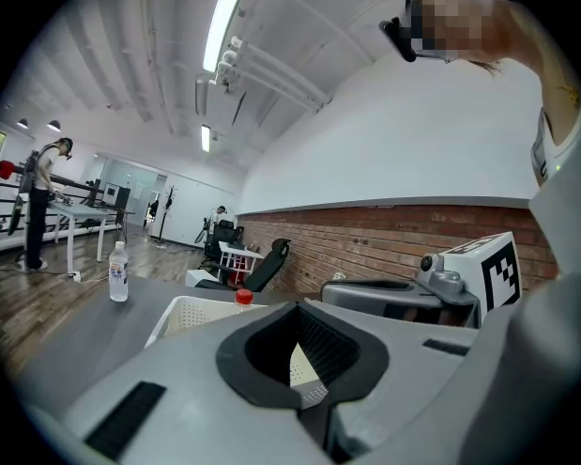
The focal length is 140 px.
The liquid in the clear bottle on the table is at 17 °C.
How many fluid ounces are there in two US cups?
There are 16 US fluid ounces in two US cups.
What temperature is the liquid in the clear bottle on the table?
17 °C
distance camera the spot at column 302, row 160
It's about 1.50 meters away.
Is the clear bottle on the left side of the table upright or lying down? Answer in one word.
Upright
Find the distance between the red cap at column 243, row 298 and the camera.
Around 0.25 meters.
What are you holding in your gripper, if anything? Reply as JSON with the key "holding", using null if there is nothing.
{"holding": null}
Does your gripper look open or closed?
It looks open
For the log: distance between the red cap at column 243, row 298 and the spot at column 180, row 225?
That's roughly 4.91 meters.
